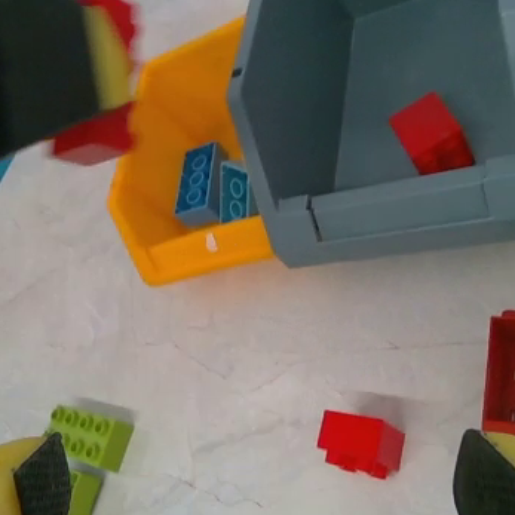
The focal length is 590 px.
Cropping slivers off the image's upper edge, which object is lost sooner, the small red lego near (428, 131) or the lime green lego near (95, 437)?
The small red lego.
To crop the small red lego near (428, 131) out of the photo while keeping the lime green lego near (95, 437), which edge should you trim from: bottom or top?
Top.
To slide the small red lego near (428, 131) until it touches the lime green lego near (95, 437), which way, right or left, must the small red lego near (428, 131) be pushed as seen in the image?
Left.
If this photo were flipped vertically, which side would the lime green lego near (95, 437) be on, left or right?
Left.
